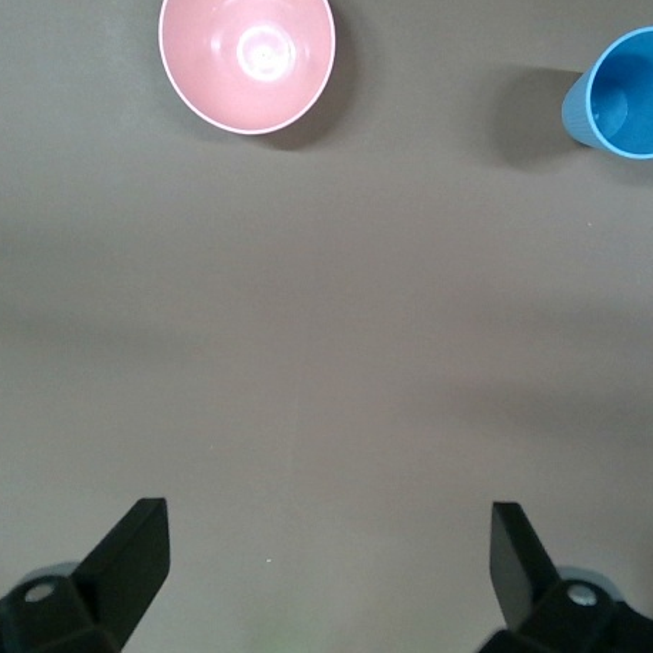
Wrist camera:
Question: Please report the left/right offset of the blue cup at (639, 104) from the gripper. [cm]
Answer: 22.8 cm to the right

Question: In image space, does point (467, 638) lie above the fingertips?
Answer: no

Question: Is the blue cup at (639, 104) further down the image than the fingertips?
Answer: no

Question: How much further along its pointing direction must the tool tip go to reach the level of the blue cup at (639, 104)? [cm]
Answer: approx. 29.7 cm

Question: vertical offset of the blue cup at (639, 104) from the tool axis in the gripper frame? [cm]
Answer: 19.3 cm up

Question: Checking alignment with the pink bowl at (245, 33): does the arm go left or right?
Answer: left

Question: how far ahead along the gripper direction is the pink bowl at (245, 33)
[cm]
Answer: approx. 32.2 cm

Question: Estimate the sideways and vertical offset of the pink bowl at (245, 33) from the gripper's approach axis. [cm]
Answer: 9.0 cm to the left, 25.5 cm up

